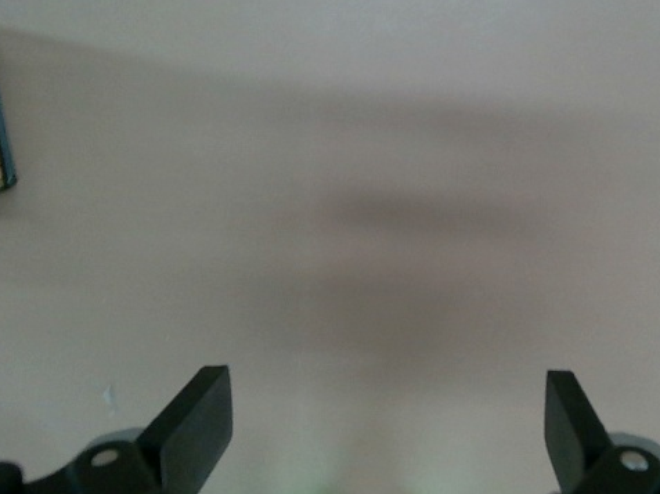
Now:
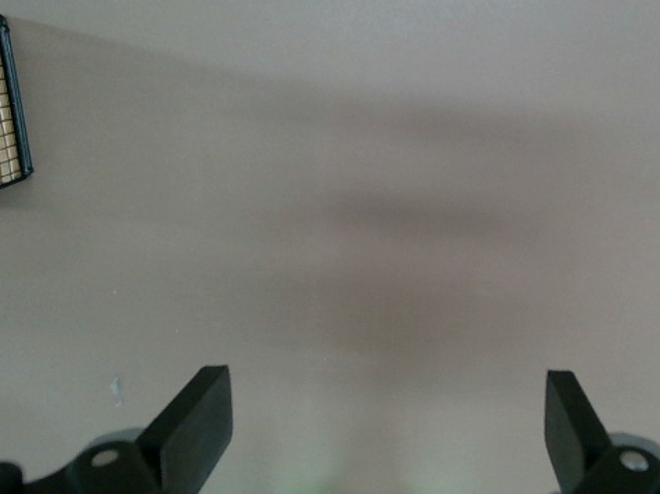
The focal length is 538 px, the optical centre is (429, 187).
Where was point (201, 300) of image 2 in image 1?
[191, 307]
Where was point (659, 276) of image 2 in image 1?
[655, 271]
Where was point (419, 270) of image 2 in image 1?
[411, 271]
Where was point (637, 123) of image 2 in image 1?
[628, 116]
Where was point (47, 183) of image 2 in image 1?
[32, 192]
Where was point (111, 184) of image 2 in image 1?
[96, 192]
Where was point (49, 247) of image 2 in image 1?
[37, 256]
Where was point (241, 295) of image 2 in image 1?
[231, 300]
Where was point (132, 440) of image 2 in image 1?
on the gripper
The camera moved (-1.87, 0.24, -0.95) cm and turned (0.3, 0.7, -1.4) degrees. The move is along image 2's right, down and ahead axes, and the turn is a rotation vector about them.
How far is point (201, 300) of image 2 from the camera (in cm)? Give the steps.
Same point in image 1: (191, 307)
Lens distortion: small
With the camera's turn undone = (191, 307) rotated by (-0.3, -0.7, 1.4) degrees = (180, 305)
Parallax in x = 180 - 201 = -21 px
Pixels from centre = 180 - 429 = -249 px
Depth = (focal length × move right - pixels from centre × move ahead) / parallax = (538 × (-1.87) - (-249) × (-0.95)) / (-21) = (-1006.06 - 236.55) / (-21) = -1242.61 / (-21) = 59.2 cm
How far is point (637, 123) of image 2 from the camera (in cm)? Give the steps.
Same point in image 1: (628, 116)
Lens distortion: small
With the camera's turn undone = (628, 116) rotated by (-0.3, -0.7, 1.4) degrees = (622, 124)
Parallax in x = 622 - 637 = -15 px
Pixels from centre = 622 - 429 = 193 px
Depth = (focal length × move right - pixels from centre × move ahead) / parallax = (538 × (-1.87) - 193 × (-0.95)) / (-15) = (-1006.06 - (-183.35)) / (-15) = -822.71 / (-15) = 54.8 cm
